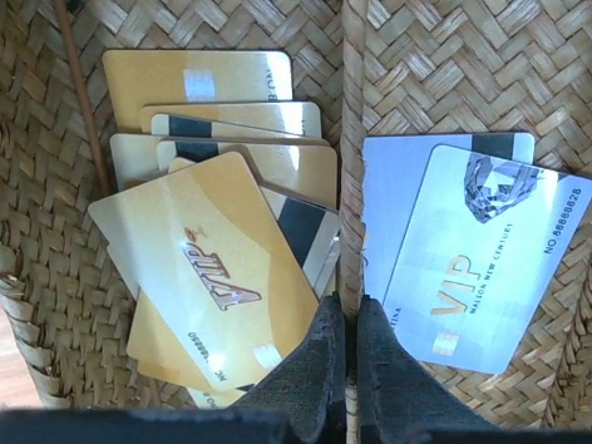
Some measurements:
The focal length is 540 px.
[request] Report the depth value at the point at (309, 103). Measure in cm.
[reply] Looks like 14.9 cm.
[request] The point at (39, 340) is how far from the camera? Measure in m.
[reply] The depth is 0.148 m.
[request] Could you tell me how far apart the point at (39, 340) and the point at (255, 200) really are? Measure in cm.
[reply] 6.7 cm
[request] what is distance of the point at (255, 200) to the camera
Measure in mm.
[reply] 155 mm from the camera.
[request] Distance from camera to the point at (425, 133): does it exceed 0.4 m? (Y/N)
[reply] N
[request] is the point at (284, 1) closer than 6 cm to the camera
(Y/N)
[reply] N
